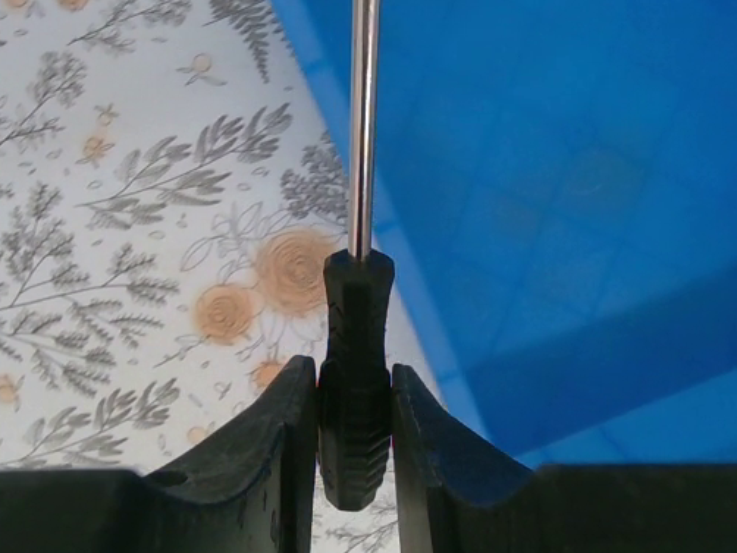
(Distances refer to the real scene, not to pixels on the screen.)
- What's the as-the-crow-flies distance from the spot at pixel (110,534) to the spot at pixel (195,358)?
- 253 mm.
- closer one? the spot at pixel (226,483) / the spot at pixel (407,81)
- The spot at pixel (226,483).
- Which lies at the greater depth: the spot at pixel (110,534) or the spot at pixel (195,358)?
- The spot at pixel (195,358).
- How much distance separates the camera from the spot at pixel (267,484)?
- 74 mm.
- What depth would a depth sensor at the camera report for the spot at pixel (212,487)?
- 66 mm.
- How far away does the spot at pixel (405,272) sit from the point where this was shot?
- 267 mm.
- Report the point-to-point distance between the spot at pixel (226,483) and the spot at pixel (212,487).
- 3 mm.
